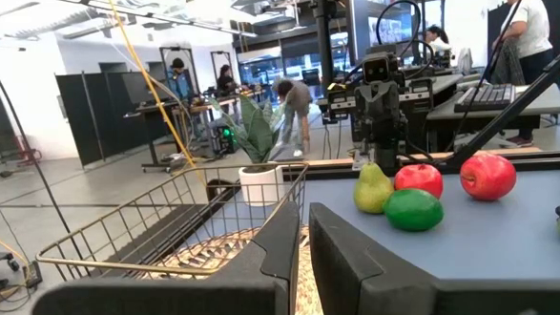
the point at <326, 308> observed depth:
8 cm
the point at <8, 231> distance to camera:
288 cm
distance the point at <366, 161> to the point at <418, 242>:
35 cm
closest between the point at <333, 28> and the point at <355, 11>:
the point at <355, 11>
straight-line distance the point at <8, 231> to the point at <355, 11>:
360 cm
sensor-to-point at <194, 16> distance:
512 cm
the point at <326, 308> ↔ the point at <333, 28> distance:
143 cm
